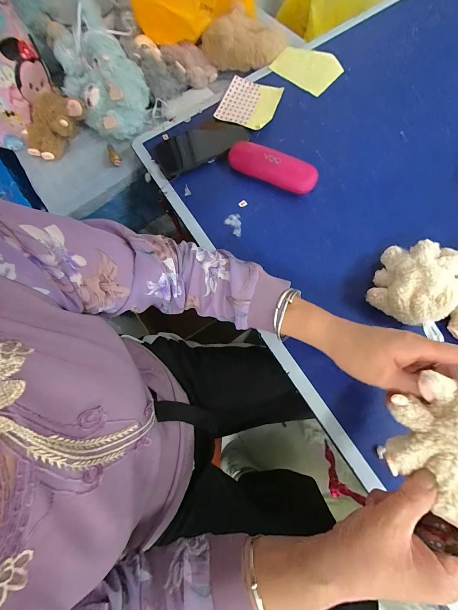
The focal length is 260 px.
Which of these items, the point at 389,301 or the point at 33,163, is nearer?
the point at 389,301

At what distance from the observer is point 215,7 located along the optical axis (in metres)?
0.477

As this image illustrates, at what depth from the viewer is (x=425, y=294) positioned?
0.322 m

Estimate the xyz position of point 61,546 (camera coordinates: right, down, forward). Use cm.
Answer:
(-13.0, 18.7, 20.4)

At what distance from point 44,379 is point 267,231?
347 mm

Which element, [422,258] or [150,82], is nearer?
[422,258]

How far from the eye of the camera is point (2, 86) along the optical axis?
0.453 meters

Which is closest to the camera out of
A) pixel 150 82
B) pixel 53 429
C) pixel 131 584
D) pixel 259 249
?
pixel 53 429

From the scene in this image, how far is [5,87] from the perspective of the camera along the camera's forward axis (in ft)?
1.498

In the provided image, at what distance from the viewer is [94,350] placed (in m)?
0.258

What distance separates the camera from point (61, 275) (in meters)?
0.216

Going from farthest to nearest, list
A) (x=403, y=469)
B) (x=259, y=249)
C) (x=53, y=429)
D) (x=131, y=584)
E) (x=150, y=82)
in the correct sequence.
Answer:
1. (x=150, y=82)
2. (x=259, y=249)
3. (x=131, y=584)
4. (x=403, y=469)
5. (x=53, y=429)

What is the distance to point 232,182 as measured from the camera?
0.445m

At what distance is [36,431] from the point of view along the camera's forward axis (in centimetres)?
19.2

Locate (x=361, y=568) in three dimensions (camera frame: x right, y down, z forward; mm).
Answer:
(110, 219, 219)

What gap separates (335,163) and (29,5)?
2.103ft

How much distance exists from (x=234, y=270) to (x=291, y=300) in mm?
82

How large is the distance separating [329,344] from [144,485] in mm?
295

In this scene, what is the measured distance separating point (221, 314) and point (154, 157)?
12.84 inches

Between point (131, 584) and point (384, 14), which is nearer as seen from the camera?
point (131, 584)

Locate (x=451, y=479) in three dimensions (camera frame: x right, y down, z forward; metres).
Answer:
(0.183, 0.144, 0.217)

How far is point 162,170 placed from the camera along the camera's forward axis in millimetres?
460

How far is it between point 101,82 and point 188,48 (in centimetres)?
19.1
